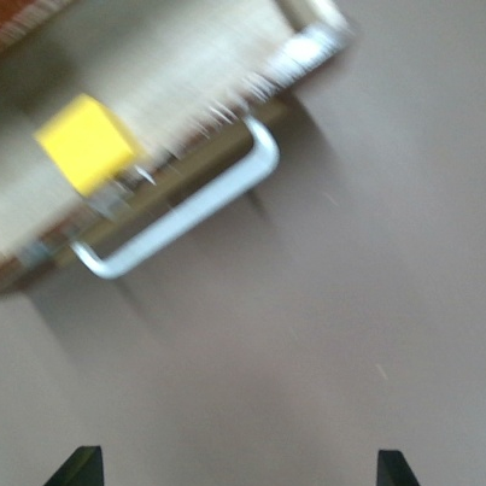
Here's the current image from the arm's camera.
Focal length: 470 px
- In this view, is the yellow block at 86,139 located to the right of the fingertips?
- No.
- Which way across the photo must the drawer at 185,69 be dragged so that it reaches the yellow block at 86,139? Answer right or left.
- Left.
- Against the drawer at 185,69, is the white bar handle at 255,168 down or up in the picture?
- Down.
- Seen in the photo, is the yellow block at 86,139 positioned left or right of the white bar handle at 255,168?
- Left.
